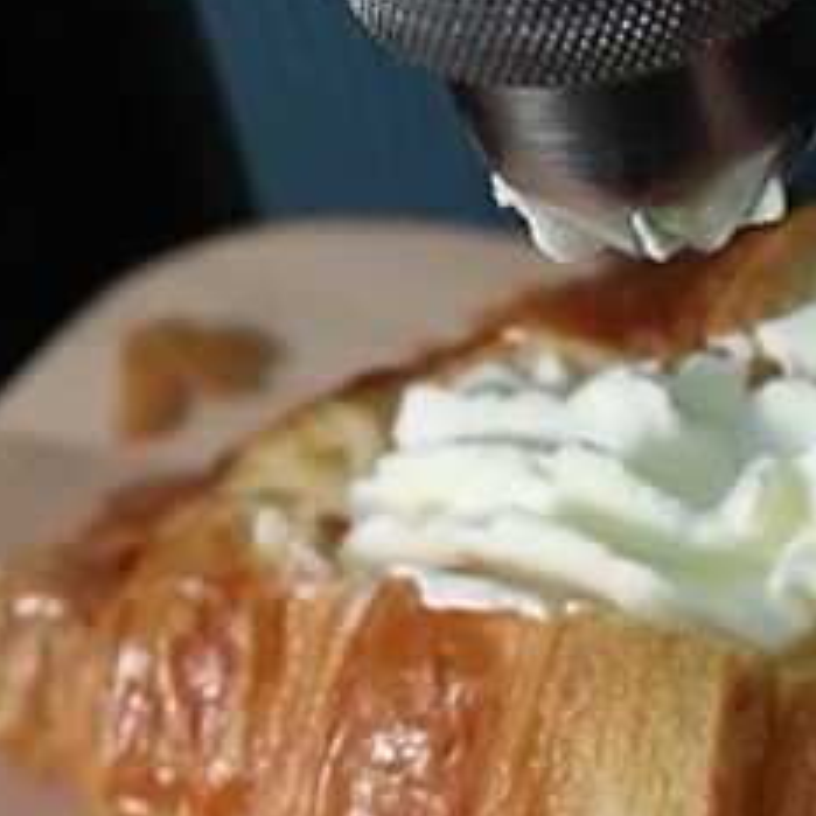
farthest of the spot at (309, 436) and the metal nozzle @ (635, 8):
the spot at (309, 436)
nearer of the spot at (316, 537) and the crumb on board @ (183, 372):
the spot at (316, 537)
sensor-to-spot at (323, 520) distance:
51 centimeters
